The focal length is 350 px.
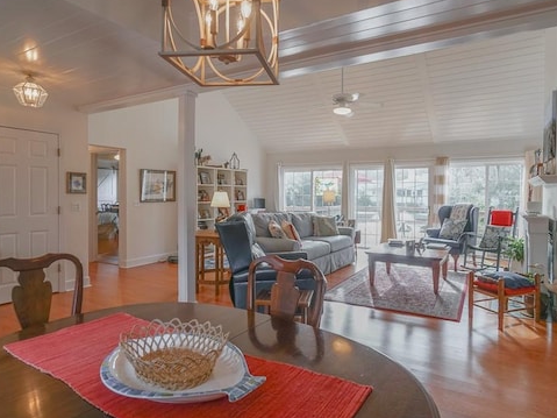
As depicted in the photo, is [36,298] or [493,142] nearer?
[36,298]

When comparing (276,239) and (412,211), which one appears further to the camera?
(412,211)

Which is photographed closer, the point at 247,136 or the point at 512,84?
the point at 512,84

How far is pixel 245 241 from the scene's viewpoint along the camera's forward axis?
3.58 meters

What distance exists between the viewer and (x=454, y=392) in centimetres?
210

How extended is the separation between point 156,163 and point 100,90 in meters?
2.72

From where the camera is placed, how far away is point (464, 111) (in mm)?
6099

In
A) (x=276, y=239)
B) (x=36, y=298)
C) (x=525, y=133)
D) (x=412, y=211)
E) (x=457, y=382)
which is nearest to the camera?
(x=36, y=298)

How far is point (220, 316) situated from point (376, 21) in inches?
76.4

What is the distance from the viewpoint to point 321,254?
5028 millimetres

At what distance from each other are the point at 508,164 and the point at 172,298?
652 cm

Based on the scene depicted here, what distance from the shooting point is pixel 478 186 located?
22.8 feet

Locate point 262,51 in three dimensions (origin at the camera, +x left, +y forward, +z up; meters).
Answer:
(0.05, 1.10, 0.49)

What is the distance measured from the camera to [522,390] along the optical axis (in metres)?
2.09

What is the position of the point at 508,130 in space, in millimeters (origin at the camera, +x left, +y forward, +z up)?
(-4326, 6311, 1461)

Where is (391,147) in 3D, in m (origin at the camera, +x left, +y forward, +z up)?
(-2.55, 7.76, 1.38)

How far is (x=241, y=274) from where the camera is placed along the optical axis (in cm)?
359

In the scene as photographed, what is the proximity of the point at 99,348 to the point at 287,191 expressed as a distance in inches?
320

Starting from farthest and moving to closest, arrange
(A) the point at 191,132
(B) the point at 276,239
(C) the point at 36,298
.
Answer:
(B) the point at 276,239, (A) the point at 191,132, (C) the point at 36,298

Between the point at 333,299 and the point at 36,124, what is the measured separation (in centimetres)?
401

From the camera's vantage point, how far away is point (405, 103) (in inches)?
248

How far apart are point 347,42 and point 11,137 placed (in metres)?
3.81

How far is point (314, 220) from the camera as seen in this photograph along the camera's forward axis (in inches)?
242
